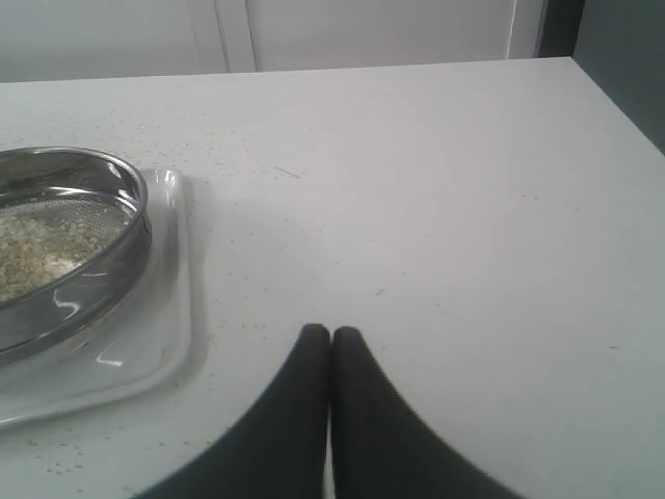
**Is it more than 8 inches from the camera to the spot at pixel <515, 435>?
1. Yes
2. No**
1.

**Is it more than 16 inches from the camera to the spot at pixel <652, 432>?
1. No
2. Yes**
1.

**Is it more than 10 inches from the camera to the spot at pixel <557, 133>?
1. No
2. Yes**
2.

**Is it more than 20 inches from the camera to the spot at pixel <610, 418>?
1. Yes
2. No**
2.

